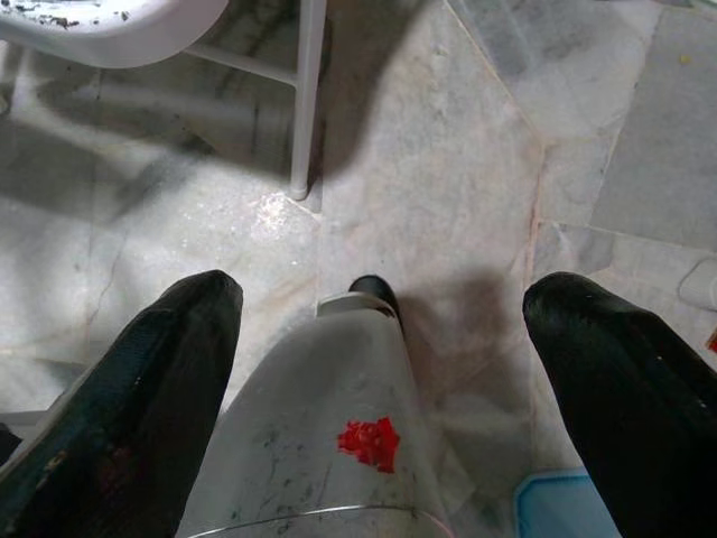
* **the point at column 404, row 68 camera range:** 59.6 cm
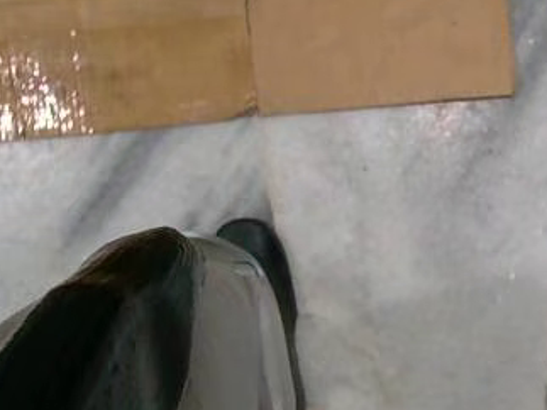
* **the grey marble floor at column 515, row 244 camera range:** 58.8 cm
